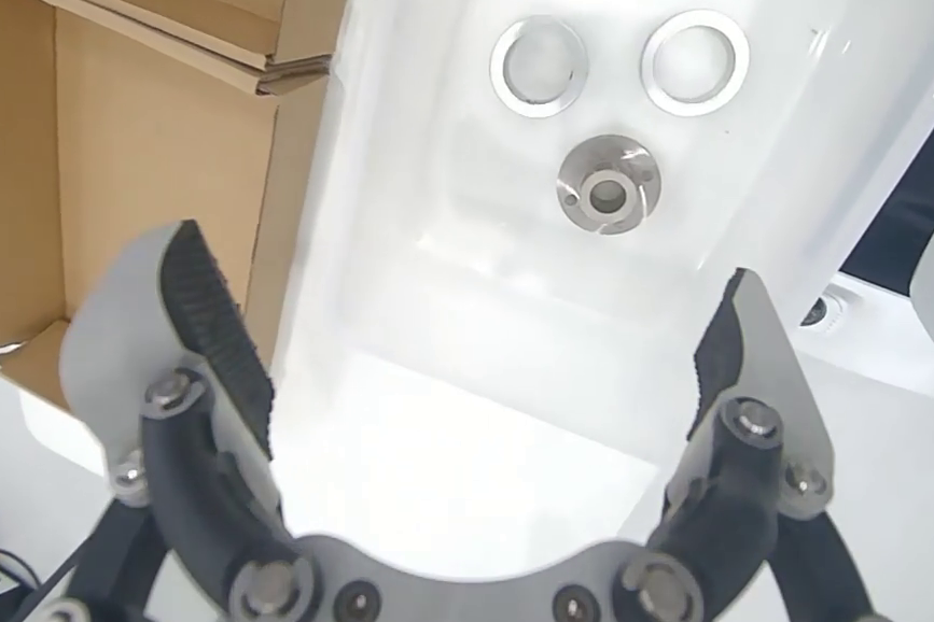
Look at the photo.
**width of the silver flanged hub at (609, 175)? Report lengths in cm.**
5.5 cm.

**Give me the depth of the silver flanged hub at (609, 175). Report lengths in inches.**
10.5 in.

